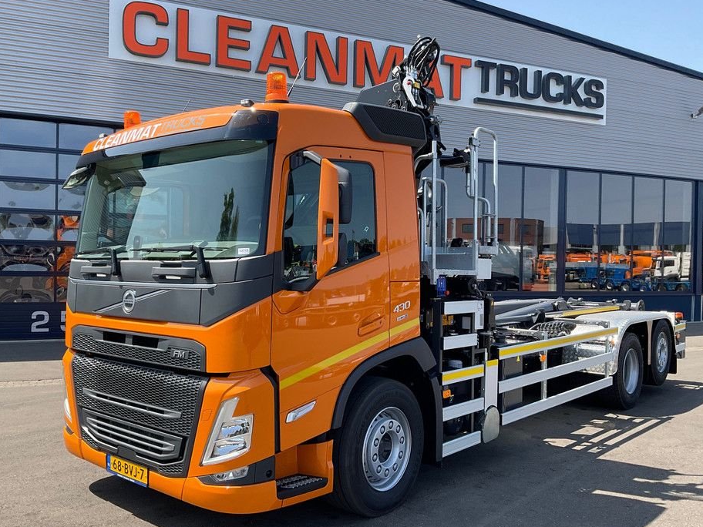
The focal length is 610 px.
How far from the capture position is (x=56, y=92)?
41.5ft

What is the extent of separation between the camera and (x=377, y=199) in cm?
448

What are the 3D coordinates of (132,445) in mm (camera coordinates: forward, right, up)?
(4009, -1448, -1203)

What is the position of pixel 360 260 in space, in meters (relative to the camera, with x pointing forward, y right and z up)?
(4.28, 0.06, 0.02)

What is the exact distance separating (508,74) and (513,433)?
12.9 metres

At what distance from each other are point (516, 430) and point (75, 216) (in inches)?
406

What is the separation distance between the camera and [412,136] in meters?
4.82

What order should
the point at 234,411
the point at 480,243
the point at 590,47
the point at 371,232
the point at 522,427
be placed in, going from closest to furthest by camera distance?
the point at 234,411 → the point at 371,232 → the point at 480,243 → the point at 522,427 → the point at 590,47

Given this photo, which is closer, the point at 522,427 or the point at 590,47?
the point at 522,427

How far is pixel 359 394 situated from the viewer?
4340mm

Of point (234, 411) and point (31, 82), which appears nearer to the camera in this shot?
point (234, 411)

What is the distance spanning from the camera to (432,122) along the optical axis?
5.32 m

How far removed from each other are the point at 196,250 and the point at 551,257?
15942mm

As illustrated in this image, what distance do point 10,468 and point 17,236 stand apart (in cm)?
861

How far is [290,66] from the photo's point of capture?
1457 centimetres

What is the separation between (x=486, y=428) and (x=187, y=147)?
3461 mm

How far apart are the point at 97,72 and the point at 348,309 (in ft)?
36.6

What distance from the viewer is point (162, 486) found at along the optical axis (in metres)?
3.80

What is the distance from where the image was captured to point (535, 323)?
8195mm

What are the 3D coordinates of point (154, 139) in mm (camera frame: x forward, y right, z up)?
(4294, -1388, 872)

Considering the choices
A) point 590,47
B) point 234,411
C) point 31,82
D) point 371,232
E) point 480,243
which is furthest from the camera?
point 590,47

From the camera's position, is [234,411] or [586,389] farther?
[586,389]

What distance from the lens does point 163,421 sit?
12.5ft
